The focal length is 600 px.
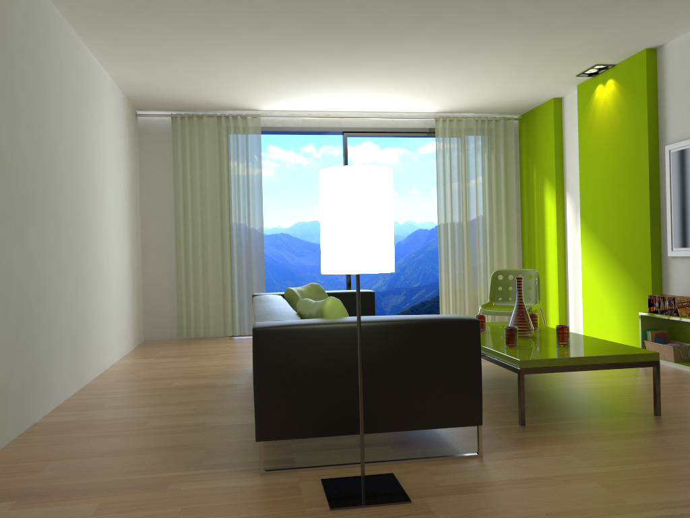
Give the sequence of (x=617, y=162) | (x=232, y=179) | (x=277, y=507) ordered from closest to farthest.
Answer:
(x=277, y=507) < (x=617, y=162) < (x=232, y=179)

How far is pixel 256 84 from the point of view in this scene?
5.92 m

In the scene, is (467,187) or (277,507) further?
(467,187)

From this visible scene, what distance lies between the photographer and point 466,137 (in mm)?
7355

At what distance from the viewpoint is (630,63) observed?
5.36m

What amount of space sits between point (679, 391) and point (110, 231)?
4670mm

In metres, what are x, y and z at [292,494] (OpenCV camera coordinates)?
(-0.20, 0.91, 2.30)

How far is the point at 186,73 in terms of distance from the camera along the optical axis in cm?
550

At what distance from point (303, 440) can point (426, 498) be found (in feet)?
2.97

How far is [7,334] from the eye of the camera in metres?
3.09

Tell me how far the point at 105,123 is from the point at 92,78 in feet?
1.60

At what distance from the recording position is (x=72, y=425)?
11.0 ft

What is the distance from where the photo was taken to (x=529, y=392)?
3.88m

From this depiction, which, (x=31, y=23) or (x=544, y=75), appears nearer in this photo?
(x=31, y=23)

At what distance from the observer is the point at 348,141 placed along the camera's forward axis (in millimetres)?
13532

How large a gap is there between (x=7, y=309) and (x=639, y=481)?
10.0 ft

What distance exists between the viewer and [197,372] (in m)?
4.86

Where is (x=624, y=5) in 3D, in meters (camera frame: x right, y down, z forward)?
(1.98, -1.79, 4.22)

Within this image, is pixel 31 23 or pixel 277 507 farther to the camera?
pixel 31 23

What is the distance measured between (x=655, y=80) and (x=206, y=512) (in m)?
5.02

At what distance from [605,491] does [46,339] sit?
10.4ft

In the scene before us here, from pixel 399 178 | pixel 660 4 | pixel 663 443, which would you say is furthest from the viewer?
pixel 399 178

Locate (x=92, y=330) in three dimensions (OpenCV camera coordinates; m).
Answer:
(-1.99, 0.56, 4.71)
